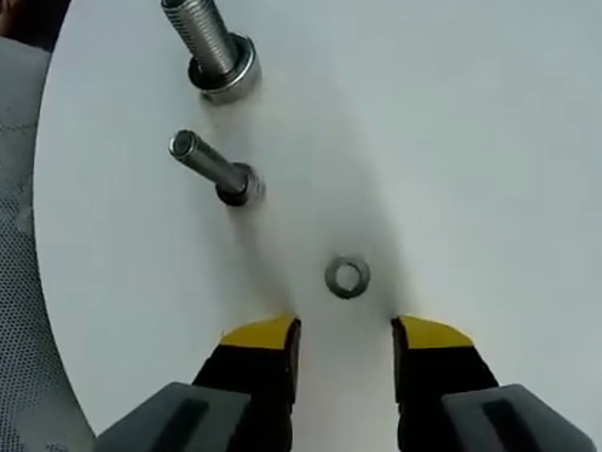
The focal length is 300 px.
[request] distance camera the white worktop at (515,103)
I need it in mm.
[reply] 146 millimetres
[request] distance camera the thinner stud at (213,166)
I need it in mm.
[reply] 91 millimetres
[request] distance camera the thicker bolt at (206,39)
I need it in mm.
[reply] 105 millimetres
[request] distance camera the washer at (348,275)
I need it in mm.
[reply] 130 millimetres
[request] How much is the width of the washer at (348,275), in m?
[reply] 0.020 metres
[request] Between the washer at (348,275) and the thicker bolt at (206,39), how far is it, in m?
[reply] 0.119 metres
